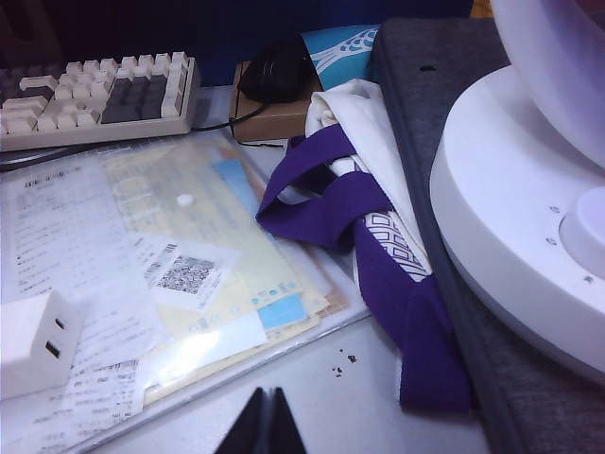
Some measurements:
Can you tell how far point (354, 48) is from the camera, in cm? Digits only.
44.9

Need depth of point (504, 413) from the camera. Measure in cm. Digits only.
16.6

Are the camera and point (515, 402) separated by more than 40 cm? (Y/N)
N

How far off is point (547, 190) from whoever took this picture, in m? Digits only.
0.185

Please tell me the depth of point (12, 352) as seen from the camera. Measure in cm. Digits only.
21.0

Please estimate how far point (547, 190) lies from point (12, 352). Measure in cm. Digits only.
26.0

